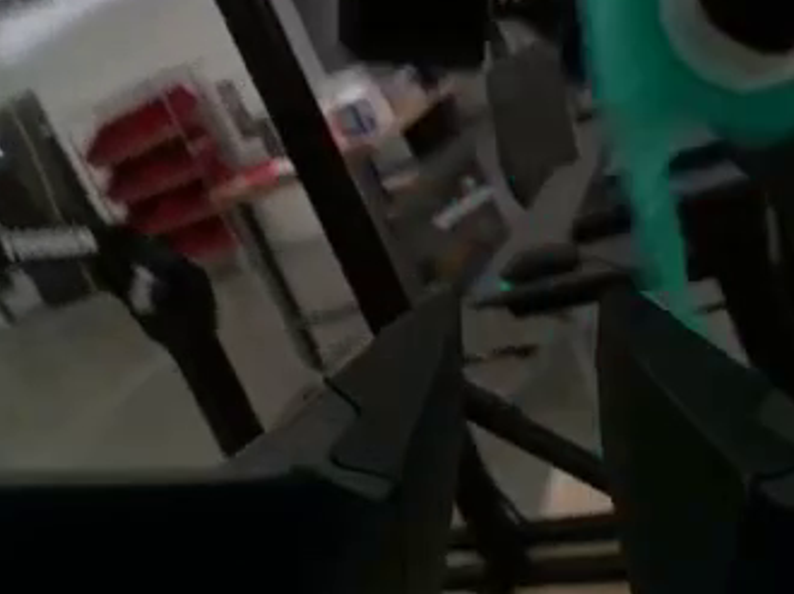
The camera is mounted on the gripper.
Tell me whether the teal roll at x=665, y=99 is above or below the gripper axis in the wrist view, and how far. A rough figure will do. up 3 cm
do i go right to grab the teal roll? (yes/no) yes
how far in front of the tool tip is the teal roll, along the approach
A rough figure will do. ~1 cm
